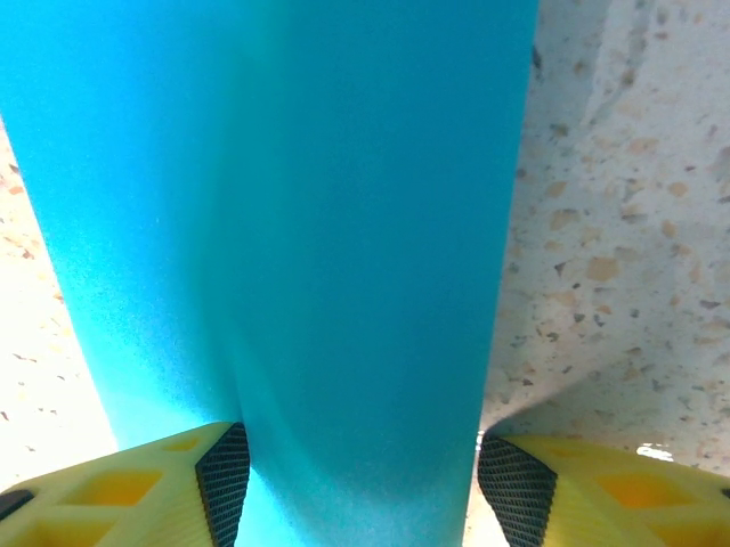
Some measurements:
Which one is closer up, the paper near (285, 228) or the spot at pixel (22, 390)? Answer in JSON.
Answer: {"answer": "paper near (285, 228)"}
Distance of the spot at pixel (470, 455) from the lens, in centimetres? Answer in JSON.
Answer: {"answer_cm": 8.5}
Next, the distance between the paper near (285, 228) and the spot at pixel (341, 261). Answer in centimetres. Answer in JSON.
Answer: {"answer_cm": 1.0}
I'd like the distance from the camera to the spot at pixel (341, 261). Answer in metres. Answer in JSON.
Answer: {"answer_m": 0.070}
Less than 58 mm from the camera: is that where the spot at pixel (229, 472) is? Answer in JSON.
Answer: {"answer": false}
